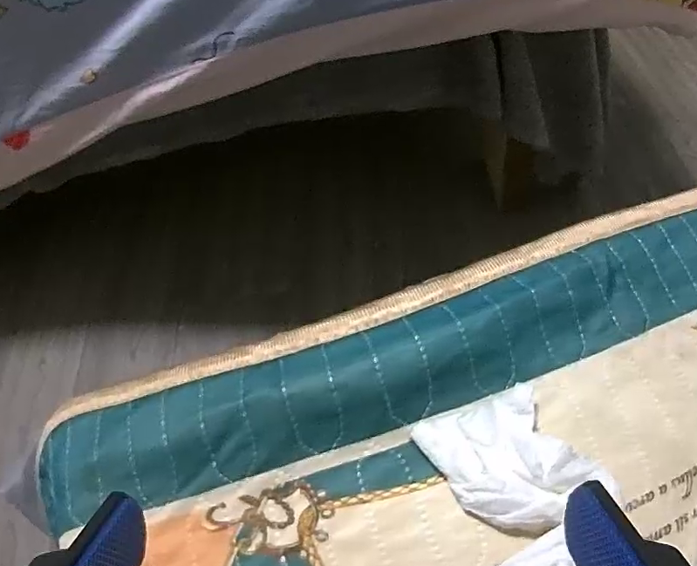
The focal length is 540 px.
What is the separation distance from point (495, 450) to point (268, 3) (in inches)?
12.36

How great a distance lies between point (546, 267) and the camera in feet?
0.800

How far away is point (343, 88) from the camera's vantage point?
43.9cm

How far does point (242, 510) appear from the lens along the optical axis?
0.201m

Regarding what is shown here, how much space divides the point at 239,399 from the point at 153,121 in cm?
33.8

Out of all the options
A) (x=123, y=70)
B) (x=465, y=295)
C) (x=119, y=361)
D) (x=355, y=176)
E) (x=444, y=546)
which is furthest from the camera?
(x=355, y=176)

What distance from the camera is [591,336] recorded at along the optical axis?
0.740ft

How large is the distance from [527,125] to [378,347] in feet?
0.983

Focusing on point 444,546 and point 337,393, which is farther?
point 337,393

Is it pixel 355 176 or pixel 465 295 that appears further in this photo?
pixel 355 176

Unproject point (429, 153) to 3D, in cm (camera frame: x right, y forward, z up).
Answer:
(9.9, 65.0, 16.1)

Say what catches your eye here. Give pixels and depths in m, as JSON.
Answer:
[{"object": "crumpled tissue", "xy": [501, 467], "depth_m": 0.191}]

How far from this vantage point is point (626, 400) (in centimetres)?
20.6

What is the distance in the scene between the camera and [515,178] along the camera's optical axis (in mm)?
551

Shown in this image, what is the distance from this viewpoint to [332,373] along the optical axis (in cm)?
22.0

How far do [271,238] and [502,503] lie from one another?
18.07 inches

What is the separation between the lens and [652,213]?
0.261 meters

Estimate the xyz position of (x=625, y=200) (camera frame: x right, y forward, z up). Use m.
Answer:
(0.325, 0.574, 0.106)
